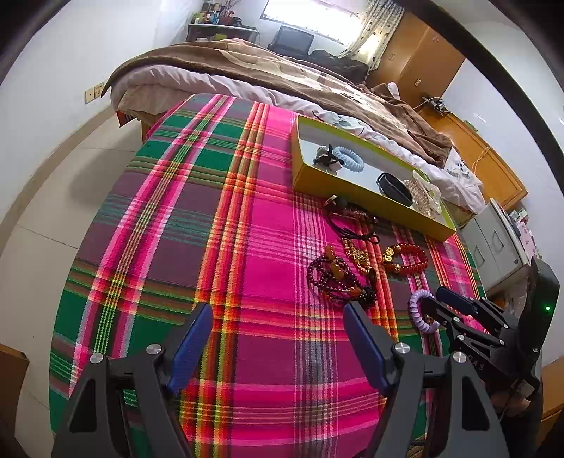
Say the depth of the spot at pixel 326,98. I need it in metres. 0.722 metres.
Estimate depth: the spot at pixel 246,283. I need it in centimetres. 15.0 centimetres.
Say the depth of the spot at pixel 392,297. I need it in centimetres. 18.7 centimetres.
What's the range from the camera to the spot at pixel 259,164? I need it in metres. 0.231 metres.
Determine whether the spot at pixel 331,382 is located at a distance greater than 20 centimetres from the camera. No.
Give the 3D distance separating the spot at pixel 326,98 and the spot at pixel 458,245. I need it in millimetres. 743 millimetres.
